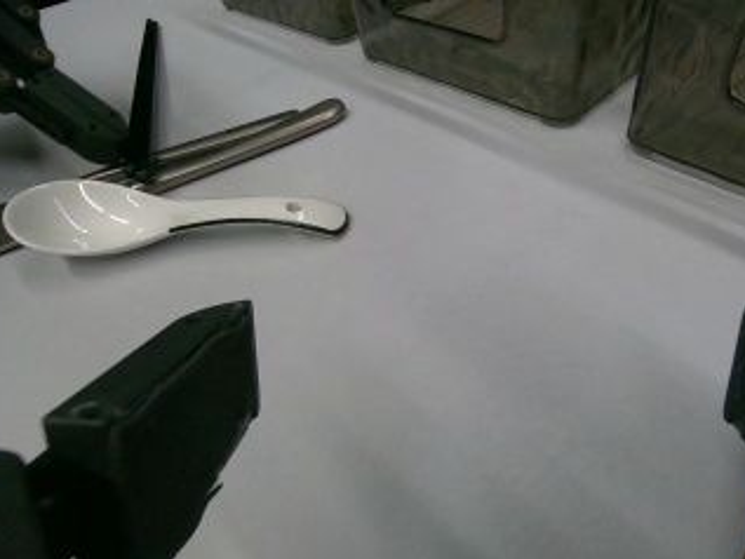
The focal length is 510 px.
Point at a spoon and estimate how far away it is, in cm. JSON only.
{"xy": [74, 217], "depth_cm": 20.6}
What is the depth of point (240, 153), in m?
0.241
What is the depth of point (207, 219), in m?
0.197
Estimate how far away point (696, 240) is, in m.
0.177
